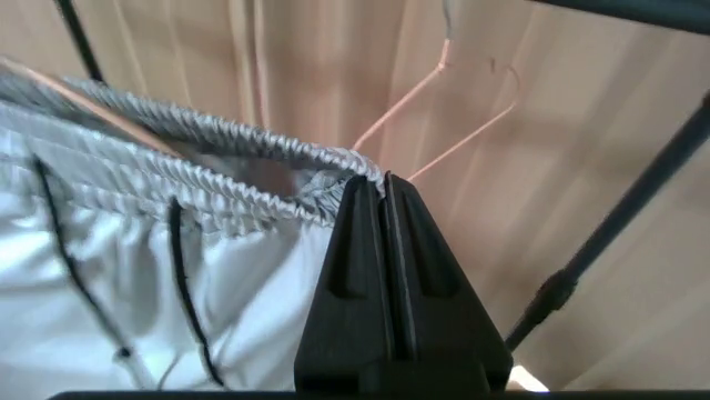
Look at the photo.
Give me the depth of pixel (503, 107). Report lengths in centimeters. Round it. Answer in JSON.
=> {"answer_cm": 58}
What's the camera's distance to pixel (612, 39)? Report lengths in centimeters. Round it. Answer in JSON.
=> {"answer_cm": 47}
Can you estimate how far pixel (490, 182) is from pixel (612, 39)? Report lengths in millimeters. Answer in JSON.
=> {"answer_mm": 307}
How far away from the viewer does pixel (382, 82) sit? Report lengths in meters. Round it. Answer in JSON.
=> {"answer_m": 0.62}
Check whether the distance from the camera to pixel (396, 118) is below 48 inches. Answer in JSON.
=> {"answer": true}
